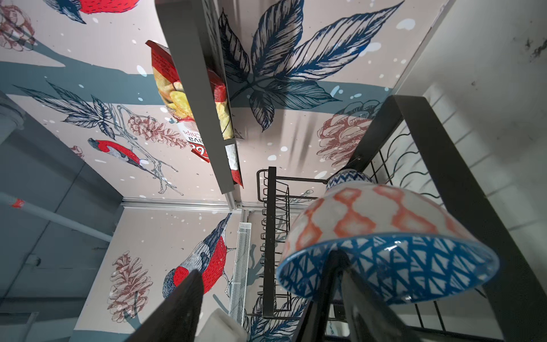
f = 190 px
how far in front of the tool tip is the rack at (451, 178), along the approach
Approx. 11.9 cm
Does the end effector have to travel left to line up with the rack at (451, 178)? (Y/N)
N
